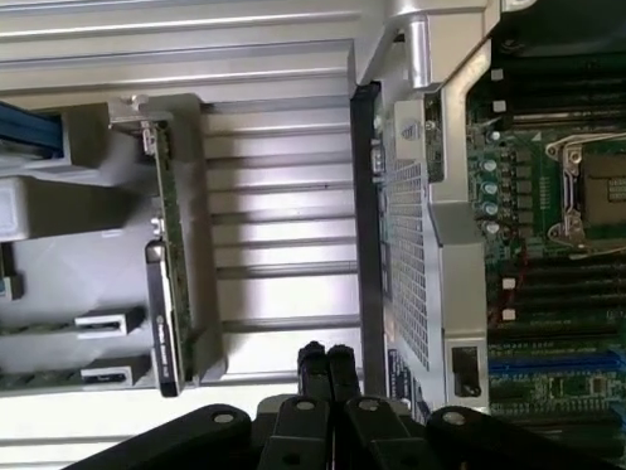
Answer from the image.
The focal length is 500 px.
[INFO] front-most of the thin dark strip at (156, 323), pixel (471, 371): pixel (471, 371)
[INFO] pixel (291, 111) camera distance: 35.3 centimeters
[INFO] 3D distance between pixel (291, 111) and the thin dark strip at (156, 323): 17.3 centimeters
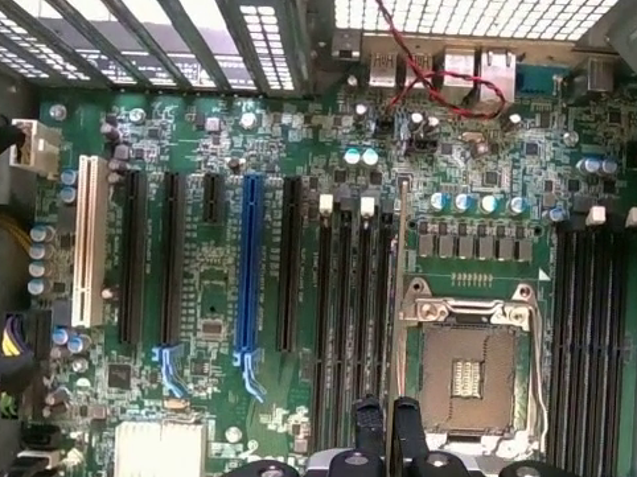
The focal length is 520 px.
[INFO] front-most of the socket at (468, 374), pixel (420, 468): pixel (420, 468)
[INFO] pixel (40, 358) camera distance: 26.4 centimeters
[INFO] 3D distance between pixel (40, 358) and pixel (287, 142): 16.7 centimeters
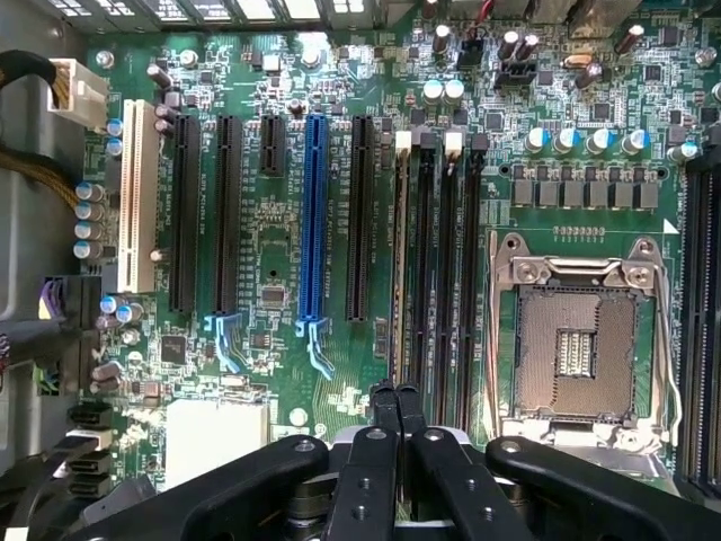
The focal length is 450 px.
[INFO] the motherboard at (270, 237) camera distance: 20.6 centimeters
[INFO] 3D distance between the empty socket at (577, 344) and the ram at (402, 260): 8.4 centimeters
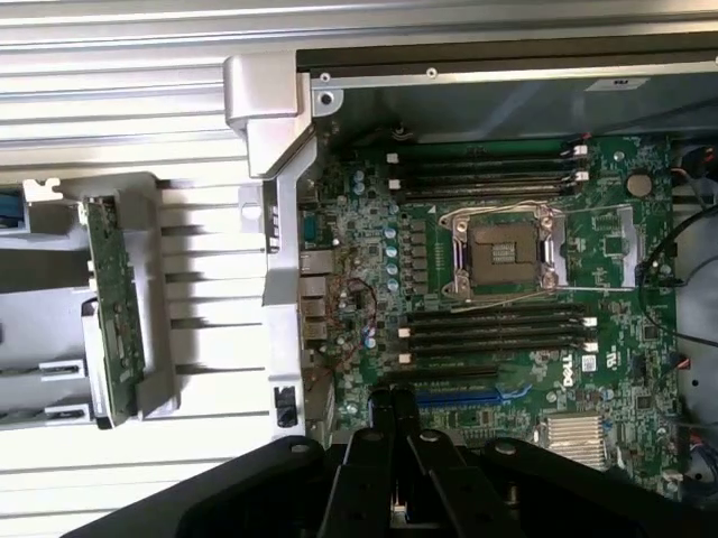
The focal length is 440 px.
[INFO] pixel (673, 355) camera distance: 35.9 centimeters
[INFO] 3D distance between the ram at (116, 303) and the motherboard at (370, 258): 19.3 centimeters
